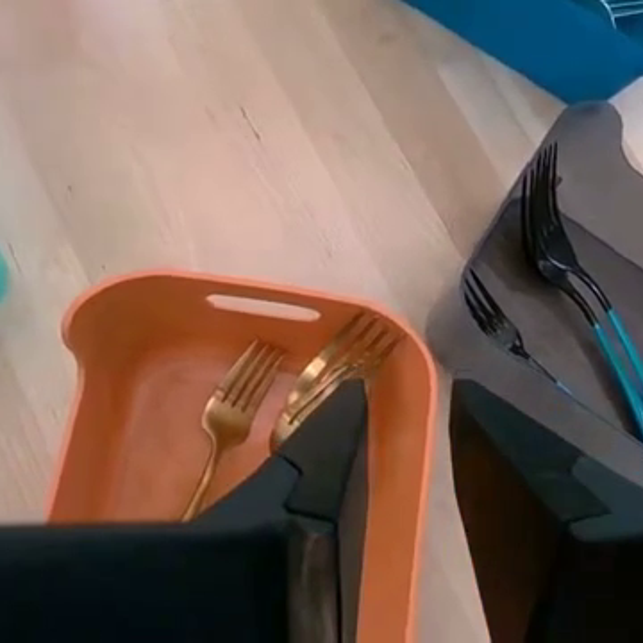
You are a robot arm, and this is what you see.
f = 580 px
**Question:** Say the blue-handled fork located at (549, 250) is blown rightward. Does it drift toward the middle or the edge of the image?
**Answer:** the edge

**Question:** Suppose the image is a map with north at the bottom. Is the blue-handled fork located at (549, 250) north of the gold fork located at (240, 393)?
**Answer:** no

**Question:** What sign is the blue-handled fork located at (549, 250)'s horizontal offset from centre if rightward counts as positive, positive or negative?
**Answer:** positive

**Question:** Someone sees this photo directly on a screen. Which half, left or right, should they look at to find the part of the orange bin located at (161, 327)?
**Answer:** left

